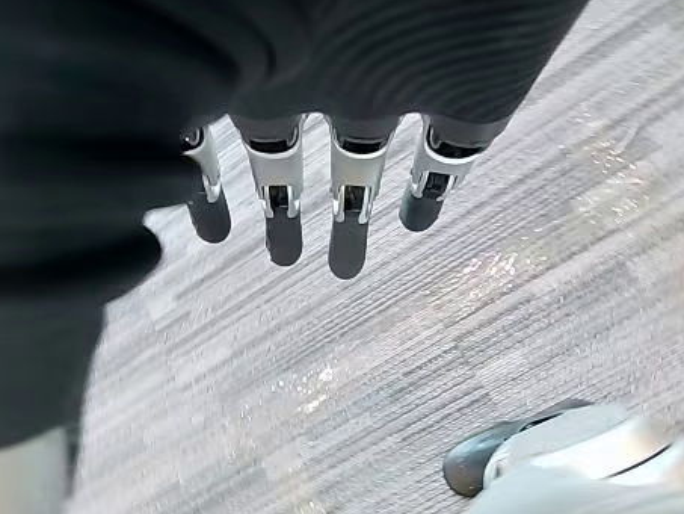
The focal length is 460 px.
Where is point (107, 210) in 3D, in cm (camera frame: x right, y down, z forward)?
(-2.5, -0.5, 4.7)

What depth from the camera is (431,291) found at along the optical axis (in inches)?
22.55

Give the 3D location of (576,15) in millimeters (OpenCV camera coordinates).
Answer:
(31, -33, 65)

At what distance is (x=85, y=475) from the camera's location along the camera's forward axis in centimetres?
66.9

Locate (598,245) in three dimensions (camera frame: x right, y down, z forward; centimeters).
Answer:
(28.6, -1.2, 53.2)

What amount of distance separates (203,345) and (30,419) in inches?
24.73

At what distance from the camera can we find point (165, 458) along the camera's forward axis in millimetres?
631

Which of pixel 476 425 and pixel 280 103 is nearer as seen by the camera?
pixel 280 103

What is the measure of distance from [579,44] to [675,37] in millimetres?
100

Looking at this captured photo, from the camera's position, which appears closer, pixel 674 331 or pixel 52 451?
pixel 52 451

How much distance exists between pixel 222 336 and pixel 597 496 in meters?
0.522

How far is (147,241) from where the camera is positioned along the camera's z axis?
55 mm

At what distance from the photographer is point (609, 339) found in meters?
0.508

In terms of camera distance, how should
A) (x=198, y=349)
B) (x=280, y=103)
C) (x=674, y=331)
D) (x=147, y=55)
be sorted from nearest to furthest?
(x=147, y=55), (x=280, y=103), (x=674, y=331), (x=198, y=349)

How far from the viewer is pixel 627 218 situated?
53.0 centimetres

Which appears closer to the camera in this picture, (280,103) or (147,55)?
(147,55)

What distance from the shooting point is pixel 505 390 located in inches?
20.66

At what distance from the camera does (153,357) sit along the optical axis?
0.672 meters

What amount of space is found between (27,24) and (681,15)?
2.370 ft

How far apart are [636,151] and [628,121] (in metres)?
0.038

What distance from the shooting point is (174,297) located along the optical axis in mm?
682

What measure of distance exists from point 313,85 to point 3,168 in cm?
4.0

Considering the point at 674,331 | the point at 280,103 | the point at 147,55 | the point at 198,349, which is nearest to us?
the point at 147,55
